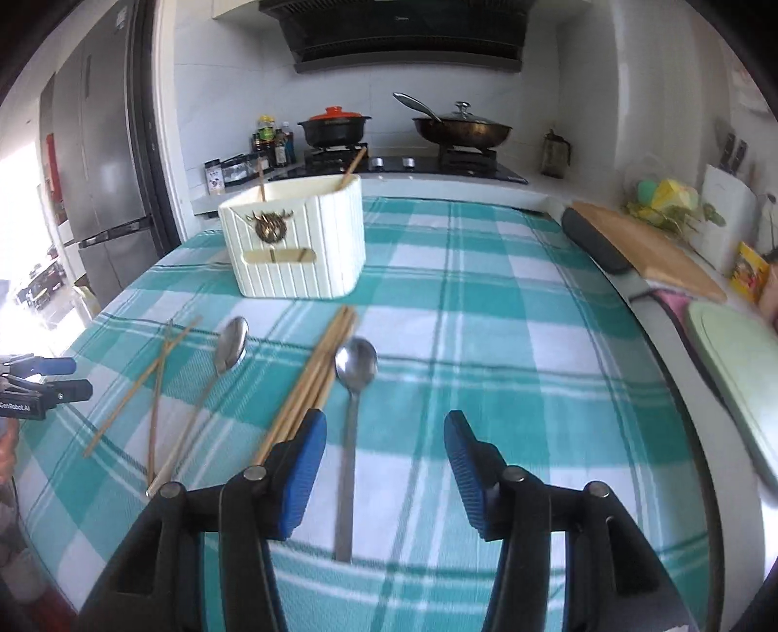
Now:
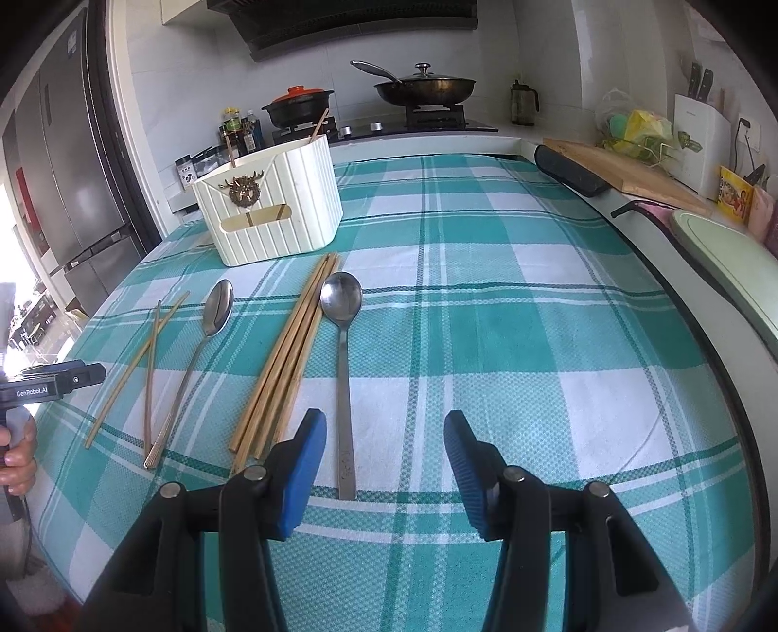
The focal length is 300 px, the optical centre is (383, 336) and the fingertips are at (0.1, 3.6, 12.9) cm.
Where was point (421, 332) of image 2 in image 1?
[429, 411]
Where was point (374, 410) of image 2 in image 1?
[375, 484]
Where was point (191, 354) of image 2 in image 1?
[201, 389]
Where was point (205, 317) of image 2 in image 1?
[218, 352]
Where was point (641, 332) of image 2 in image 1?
[635, 428]
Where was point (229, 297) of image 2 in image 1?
[243, 338]
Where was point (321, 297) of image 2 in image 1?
[336, 359]
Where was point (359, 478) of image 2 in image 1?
[355, 544]
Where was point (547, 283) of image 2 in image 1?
[555, 371]
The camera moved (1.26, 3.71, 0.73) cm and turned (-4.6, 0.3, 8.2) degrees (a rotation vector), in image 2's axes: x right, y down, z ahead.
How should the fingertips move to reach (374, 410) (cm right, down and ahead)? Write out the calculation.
Same point in image 1: (375, 484)
Lens distortion: too large to triangulate
Depth ~ 17.6 cm
Right of the camera = (x - centre x) * depth / focal length = (374 - 383) * 17.6 / 300 = -0.5 cm
Down from the camera = (y - centre y) * depth / focal length = (410 - 336) * 17.6 / 300 = 4.3 cm
From the fingertips = (right, down, depth) - fingertips = (-0.5, 4.3, 17.6) - (0.1, 3.6, 12.9) = (-0.6, 0.7, 4.7) cm
Between the fingers? no
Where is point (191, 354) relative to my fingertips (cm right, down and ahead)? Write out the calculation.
Same point in image 1: (201, 389)
Lens distortion: too large to triangulate
Depth ~ 23.6 cm
Right of the camera ~ -17.7 cm
Down from the camera ~ 1.7 cm
From the fingertips = (right, down, depth) - fingertips = (-17.7, 1.7, 23.6) - (0.1, 3.6, 12.9) = (-17.8, -1.9, 10.7) cm
Between the fingers? no
